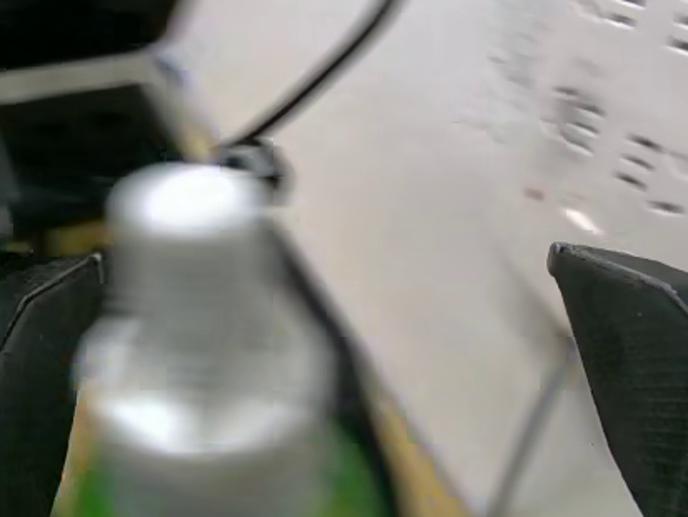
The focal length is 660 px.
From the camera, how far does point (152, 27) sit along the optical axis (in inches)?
4.86

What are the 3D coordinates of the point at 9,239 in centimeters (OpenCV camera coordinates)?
(-6.8, -0.4, 12.7)

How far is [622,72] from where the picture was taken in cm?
20.3

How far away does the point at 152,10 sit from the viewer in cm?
11.8

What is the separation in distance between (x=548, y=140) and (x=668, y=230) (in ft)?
0.177

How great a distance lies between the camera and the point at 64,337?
0.083 m

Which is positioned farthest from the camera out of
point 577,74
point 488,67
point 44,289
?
point 488,67

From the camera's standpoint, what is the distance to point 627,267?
92 millimetres

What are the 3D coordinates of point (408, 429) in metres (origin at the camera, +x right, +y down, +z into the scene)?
(0.039, 0.107, 0.430)

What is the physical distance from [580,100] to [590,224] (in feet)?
0.134

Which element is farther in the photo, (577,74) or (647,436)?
(577,74)

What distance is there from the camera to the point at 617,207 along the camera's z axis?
21.6cm

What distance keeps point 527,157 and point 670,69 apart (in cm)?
7.0

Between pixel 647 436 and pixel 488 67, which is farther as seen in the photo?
pixel 488 67

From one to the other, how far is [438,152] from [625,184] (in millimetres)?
147

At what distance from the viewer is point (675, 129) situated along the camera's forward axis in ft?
0.637

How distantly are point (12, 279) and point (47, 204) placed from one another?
0.161 feet

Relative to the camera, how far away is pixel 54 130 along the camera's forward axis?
0.130m

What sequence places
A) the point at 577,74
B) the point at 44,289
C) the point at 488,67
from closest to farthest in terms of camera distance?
the point at 44,289, the point at 577,74, the point at 488,67

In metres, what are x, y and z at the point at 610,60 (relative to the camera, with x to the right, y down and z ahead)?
(0.081, -0.061, 0.206)

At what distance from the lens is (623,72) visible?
203 mm

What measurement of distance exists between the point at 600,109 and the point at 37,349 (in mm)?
190
